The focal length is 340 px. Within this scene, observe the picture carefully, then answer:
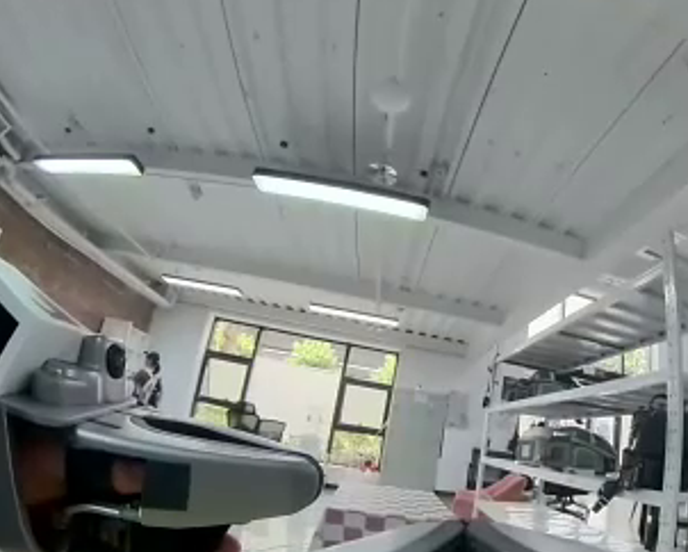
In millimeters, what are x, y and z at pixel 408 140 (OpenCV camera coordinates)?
(387, -908, 2296)

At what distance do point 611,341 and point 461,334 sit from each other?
11.455 ft

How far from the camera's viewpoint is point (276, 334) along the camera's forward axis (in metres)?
6.039

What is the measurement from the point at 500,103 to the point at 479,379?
4.393m

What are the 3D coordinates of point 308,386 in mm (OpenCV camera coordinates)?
(-632, 1759, 5625)

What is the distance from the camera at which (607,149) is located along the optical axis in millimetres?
1703

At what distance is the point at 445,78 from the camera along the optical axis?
179.6 centimetres

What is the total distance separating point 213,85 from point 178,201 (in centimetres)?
177.5

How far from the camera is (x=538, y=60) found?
1.476m

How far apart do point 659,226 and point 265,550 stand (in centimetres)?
397.9

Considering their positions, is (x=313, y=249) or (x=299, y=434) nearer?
(x=313, y=249)

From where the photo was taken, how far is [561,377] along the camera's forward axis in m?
1.937

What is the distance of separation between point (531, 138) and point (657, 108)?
0.750 m

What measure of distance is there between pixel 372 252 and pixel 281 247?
1108mm

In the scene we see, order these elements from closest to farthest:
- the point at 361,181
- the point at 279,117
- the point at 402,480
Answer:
the point at 279,117, the point at 361,181, the point at 402,480

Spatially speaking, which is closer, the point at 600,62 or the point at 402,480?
the point at 600,62

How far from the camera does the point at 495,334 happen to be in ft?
14.946

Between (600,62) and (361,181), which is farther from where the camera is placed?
(361,181)

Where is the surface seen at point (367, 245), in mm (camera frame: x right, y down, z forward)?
(240, -322, 3710)

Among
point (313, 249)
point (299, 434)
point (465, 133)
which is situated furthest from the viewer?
point (299, 434)

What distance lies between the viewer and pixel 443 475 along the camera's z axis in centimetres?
457.9

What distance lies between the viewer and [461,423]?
15.853ft

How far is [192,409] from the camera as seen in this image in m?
5.908
